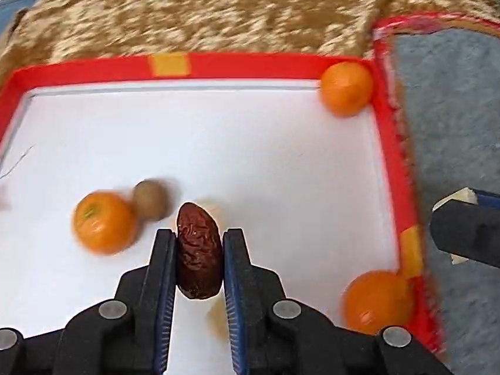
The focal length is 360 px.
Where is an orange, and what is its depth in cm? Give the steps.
Location: (103, 218)
Endpoints: (86, 196), (122, 249)
Apparent span = √((122 − 86)² + (249 − 196)²) = 64 px
True span ≈ 3.2 cm
Depth = focal length × true span / apparent span = 360 × 3.2 / 64 = 18.0 cm
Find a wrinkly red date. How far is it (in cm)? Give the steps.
Location: (198, 234)
Endpoints: (200, 207), (200, 299)
Apparent span = 299 − 207 = 92 px
True span ≈ 3.1 cm
Depth = focal length × true span / apparent span = 360 × 3.1 / 92 = 12.1 cm
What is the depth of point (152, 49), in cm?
27.2
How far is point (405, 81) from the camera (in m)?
0.21
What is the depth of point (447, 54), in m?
0.21
